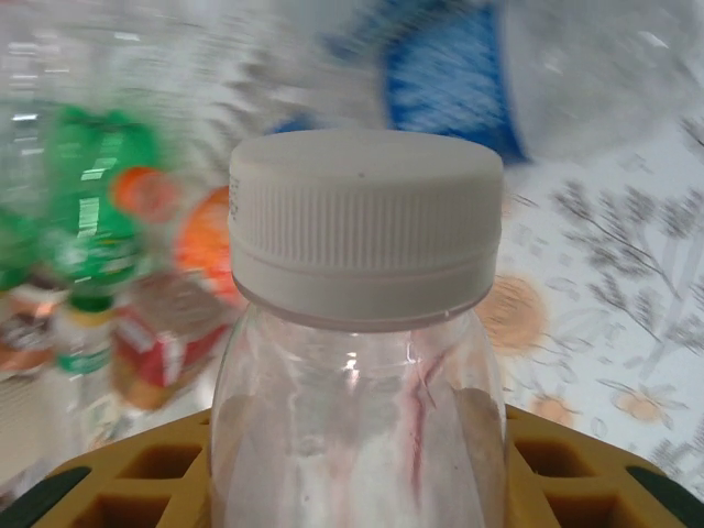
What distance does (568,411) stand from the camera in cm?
20.5

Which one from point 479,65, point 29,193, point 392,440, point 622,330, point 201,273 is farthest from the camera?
point 29,193

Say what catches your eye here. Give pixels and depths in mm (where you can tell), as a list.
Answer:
- white cap (367, 220): 55 mm
- clear bottle (358, 429)

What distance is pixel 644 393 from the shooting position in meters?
0.187

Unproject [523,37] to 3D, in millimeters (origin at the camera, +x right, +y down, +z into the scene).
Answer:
(68, -90, 173)

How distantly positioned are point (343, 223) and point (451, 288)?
19 mm

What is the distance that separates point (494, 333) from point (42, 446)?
0.461 metres

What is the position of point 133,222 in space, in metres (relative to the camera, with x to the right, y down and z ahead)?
(-0.145, -0.027, 0.284)

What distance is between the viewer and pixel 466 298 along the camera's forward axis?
0.210ft

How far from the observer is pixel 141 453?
6.7 centimetres

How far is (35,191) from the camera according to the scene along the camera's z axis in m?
0.290

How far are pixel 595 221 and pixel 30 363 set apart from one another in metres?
0.438

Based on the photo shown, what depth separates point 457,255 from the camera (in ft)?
0.197

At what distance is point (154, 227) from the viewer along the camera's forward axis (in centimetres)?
30.8

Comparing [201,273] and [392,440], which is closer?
[392,440]

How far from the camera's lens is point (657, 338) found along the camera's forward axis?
7.03 inches

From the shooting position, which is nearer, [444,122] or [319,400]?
[319,400]

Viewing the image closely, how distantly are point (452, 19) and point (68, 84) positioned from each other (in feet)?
0.992
